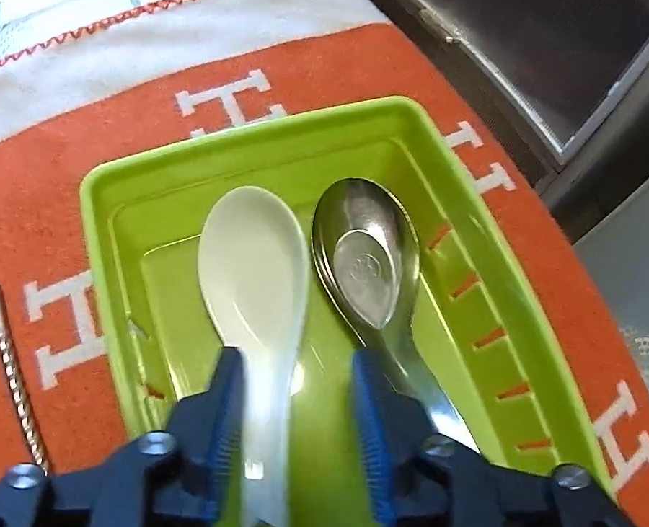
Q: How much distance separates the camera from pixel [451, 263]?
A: 15.4 centimeters.
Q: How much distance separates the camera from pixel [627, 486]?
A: 14.3 centimeters.
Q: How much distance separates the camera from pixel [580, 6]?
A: 39.5 centimeters.
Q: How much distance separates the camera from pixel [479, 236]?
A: 13.7 centimeters.
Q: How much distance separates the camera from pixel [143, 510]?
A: 6.0 centimeters.
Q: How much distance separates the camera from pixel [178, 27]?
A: 21.9 centimeters.
